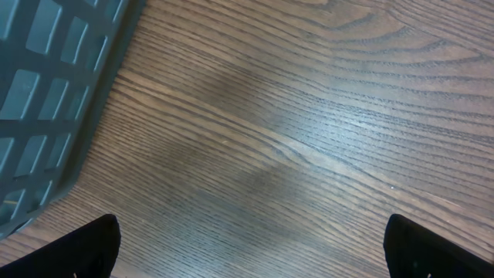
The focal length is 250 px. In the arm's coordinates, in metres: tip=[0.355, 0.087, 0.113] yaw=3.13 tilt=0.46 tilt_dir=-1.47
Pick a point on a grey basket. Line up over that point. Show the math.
Grey basket: pixel (65, 35)
Where the gripper would land: (255, 179)
Error right in the picture ≈ -0.103 m
Error up in the picture ≈ 0.090 m
Picture right, in the arm's axes = (cos(yaw), sin(yaw)) = (cos(3.13), sin(3.13)) = (-1.000, 0.012)
Picture up, in the arm's axes = (-sin(yaw), cos(yaw)) = (-0.012, -1.000)
Move = error right × picture right + error up × picture up = -0.103 × (-1.000, 0.012) + 0.090 × (-0.012, -1.000) = (0.102, -0.091) m
Target = tip + move = (0.355, 0.087) + (0.102, -0.091) = (0.457, -0.004) m
Length of the move = √(0.102² + (-0.091)²) = 0.137 m
Lined up to begin with (within 0.02 m)? 0.137 ≥ 0.02, so no
